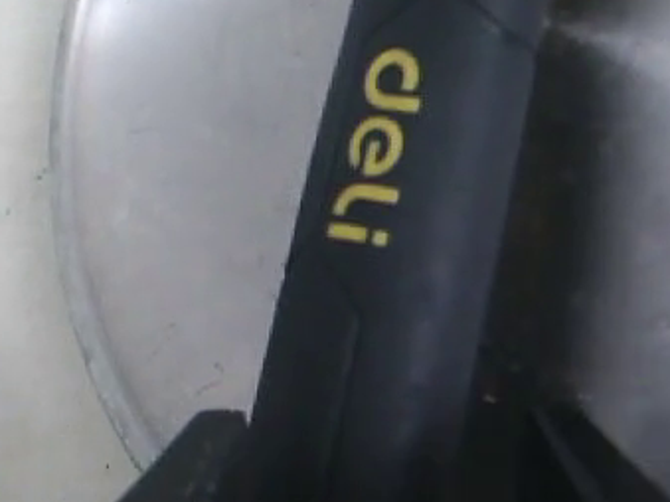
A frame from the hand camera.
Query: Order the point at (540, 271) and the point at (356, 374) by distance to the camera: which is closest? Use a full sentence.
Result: Depth-wise, of the point at (540, 271) and the point at (356, 374), the nearer is the point at (356, 374).
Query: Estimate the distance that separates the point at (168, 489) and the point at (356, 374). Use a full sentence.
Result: distance from the point at (168, 489) to the point at (356, 374) is roughly 2.2 centimetres
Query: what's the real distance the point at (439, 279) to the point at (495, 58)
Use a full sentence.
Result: From the point at (439, 279) to the point at (495, 58) it is 2.5 centimetres.
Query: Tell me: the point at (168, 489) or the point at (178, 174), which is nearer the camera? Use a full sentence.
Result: For the point at (168, 489) versus the point at (178, 174), closer to the camera is the point at (168, 489).
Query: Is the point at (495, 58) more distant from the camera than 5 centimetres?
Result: yes
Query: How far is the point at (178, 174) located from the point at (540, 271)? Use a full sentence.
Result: The direct distance between the point at (178, 174) and the point at (540, 271) works out to 6.6 centimetres.
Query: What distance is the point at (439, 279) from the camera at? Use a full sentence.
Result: Judging by eye, the point at (439, 279) is 10.5 centimetres from the camera.
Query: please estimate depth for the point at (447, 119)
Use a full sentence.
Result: The point at (447, 119) appears at a camera distance of 10.5 centimetres.
